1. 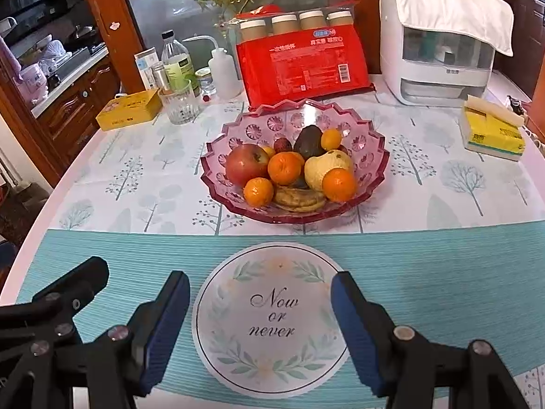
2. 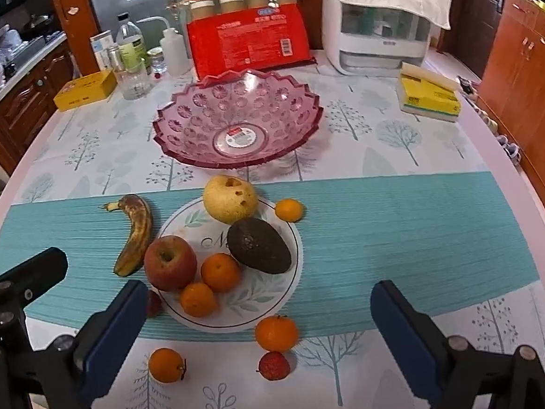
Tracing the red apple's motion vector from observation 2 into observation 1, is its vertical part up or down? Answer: up
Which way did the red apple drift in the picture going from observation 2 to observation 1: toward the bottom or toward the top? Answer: toward the top
